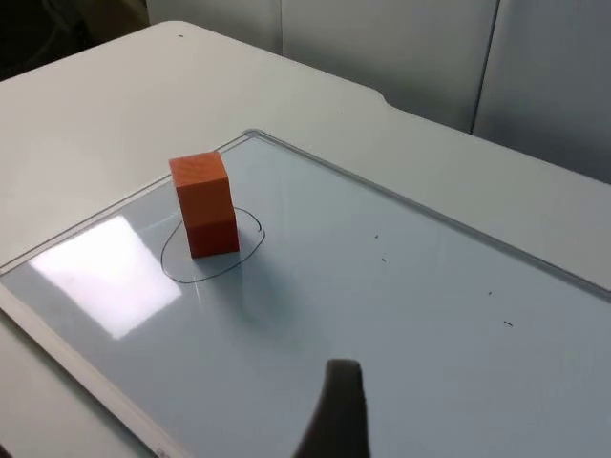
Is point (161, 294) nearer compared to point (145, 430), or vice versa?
point (145, 430)

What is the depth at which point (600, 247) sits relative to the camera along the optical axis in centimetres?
64.0

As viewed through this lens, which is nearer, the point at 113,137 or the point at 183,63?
the point at 113,137

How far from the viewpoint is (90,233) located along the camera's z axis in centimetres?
64.1

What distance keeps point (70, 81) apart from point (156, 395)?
25.40 inches

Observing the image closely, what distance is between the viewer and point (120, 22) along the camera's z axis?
204.2 centimetres

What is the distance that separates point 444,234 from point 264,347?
25.0cm

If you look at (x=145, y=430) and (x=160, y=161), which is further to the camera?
(x=160, y=161)

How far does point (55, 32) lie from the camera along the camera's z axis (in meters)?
3.09

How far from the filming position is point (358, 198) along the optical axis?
0.69m

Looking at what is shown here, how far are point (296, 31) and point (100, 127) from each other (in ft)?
1.35

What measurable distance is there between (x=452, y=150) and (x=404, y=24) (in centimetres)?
23.5

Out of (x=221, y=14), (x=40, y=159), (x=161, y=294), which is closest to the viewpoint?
(x=161, y=294)

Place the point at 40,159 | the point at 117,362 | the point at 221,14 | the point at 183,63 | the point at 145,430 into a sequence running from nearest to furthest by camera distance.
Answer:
the point at 145,430, the point at 117,362, the point at 40,159, the point at 183,63, the point at 221,14

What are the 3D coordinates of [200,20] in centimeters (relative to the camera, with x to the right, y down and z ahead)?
(-21.2, -46.2, 120.2)

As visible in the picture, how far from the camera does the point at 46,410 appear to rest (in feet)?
1.56

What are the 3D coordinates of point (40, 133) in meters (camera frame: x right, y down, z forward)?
(-0.365, -0.156, 0.812)

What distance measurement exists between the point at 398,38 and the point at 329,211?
1.261 ft

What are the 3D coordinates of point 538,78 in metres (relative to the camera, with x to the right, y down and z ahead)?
(0.316, -0.226, 0.793)

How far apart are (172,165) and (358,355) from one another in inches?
9.86

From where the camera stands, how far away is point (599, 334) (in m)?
0.54

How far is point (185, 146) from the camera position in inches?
31.10

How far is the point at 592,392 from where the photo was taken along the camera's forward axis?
0.49 metres
